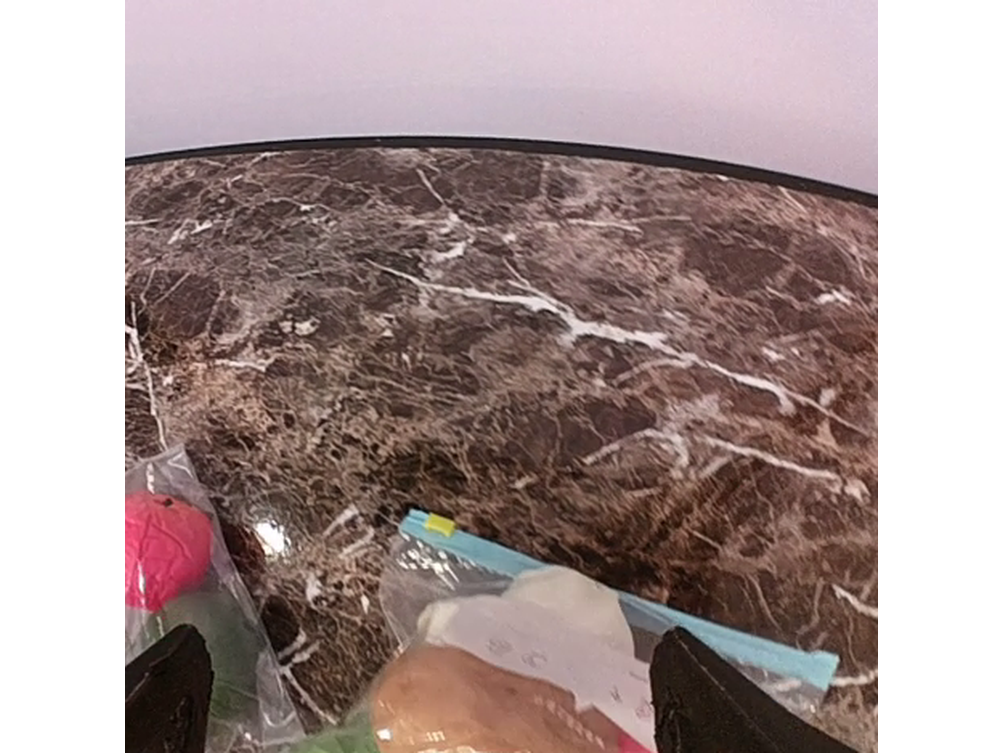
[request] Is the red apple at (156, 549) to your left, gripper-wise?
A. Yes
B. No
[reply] A
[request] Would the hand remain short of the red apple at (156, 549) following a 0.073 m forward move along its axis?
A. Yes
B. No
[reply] A
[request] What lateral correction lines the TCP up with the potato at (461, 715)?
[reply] 0.009 m to the right
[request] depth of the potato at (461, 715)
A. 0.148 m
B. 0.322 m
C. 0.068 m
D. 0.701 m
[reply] A
